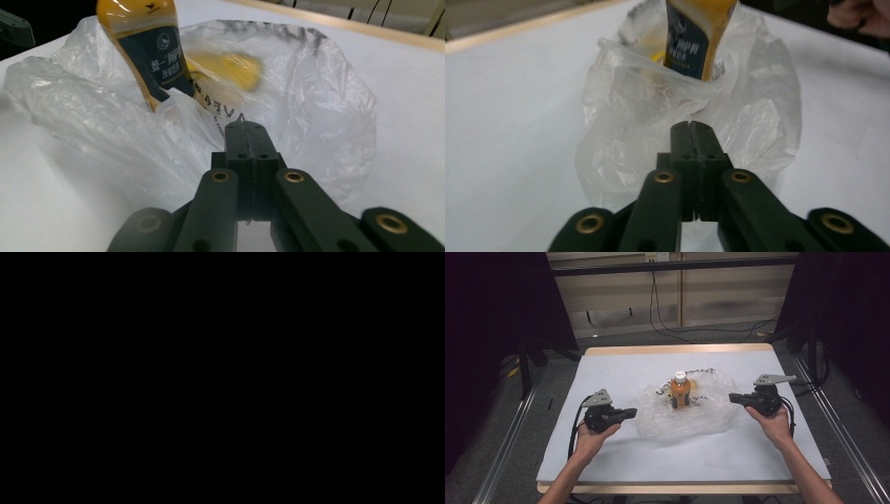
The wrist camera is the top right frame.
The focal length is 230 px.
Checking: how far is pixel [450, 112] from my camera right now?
approx. 0.235 m
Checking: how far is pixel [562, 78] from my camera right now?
approx. 0.291 m
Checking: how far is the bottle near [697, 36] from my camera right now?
approx. 0.197 m
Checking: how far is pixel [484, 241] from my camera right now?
approx. 0.158 m
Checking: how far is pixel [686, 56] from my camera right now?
approx. 0.214 m
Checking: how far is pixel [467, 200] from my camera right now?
approx. 0.176 m
